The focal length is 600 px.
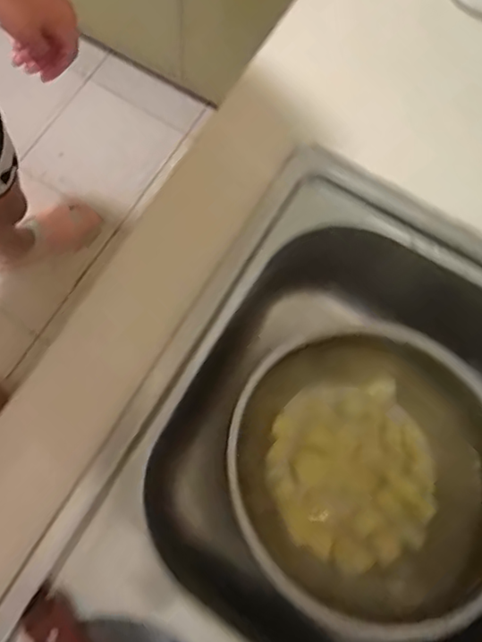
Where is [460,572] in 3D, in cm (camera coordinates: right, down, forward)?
(20.9, 23.9, 69.2)

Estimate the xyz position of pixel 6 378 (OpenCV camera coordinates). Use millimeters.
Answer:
(-467, 109, 1168)

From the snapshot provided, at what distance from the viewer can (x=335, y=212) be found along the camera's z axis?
23.72 inches

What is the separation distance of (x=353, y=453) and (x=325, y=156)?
1.050ft

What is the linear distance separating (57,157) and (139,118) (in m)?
0.215

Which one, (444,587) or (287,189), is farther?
(444,587)

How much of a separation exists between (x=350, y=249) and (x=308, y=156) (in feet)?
0.508

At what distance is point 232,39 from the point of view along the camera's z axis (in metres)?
1.156

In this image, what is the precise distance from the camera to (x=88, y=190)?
1.309 meters

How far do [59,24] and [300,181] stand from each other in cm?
28.7

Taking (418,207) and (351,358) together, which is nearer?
(418,207)

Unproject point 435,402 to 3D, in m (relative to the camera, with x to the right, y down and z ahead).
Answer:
(0.201, 0.079, 0.711)

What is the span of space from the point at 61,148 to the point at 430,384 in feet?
3.198

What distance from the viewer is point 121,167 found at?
132.9 centimetres

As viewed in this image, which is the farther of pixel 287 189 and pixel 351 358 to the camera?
pixel 351 358

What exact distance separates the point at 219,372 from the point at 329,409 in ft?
0.453

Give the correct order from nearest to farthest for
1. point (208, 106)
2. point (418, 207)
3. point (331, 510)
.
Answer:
point (418, 207) → point (331, 510) → point (208, 106)

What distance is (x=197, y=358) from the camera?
23.94 inches

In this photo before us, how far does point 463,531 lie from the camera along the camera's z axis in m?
0.697

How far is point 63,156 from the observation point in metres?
1.310

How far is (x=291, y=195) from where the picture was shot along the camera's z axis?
606mm

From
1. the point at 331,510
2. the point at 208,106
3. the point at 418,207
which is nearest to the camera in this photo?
the point at 418,207

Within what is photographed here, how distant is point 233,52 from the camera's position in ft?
3.863
